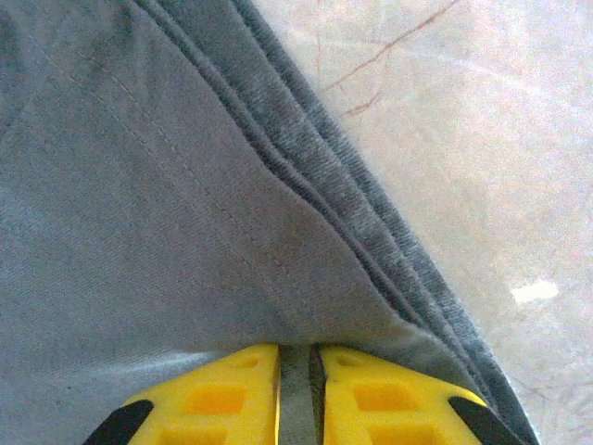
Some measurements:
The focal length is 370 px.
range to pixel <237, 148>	3.0 in
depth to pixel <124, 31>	2.9 in
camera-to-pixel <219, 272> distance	3.4 in
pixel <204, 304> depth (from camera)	3.6 in
